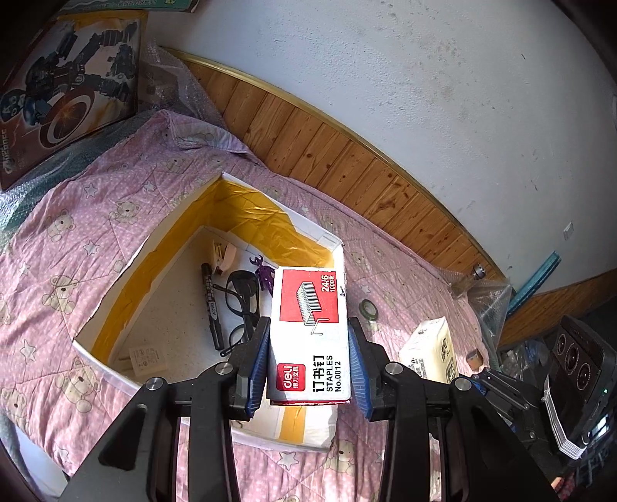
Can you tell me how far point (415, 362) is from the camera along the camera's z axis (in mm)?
125

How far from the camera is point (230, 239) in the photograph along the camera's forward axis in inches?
15.43

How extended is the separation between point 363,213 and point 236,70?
0.608 metres

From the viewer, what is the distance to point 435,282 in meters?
0.846

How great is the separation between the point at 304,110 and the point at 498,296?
1210mm

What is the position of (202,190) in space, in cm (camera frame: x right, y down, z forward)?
(-14.4, -9.7, 28.9)

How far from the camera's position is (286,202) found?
0.599 meters

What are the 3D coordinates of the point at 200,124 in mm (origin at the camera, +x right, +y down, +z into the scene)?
(-288, -365, 510)

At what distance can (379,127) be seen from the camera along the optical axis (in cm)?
58.0

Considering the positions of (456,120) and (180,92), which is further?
(456,120)

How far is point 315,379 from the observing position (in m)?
0.096

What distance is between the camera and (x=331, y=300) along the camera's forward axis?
0.116 m

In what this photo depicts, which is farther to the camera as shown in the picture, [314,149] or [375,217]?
[375,217]

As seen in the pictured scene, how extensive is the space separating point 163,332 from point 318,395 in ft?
0.810

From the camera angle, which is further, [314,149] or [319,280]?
[314,149]

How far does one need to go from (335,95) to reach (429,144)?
0.315 m

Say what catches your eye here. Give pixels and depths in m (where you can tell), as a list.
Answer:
- plug (147,361): 0.200 m
- staple box (311,332): 0.107 m
- pen (211,305): 0.301 m
- wall panelling (347,155): 0.642 m
- cardboard box (154,247): 0.223 m
- quilt (77,232)

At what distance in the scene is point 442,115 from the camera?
20.43 inches
